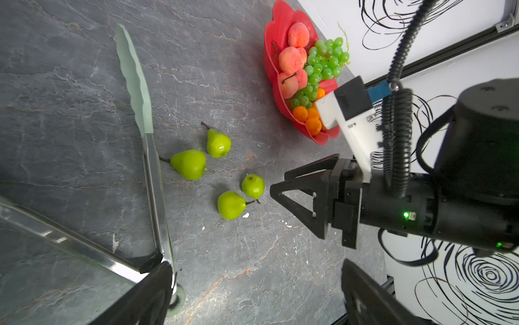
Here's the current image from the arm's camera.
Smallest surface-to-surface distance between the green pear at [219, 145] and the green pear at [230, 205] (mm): 39 millimeters
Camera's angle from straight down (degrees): 45°
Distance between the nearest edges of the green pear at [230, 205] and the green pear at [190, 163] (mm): 36 millimeters
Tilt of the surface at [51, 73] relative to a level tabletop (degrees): 0°
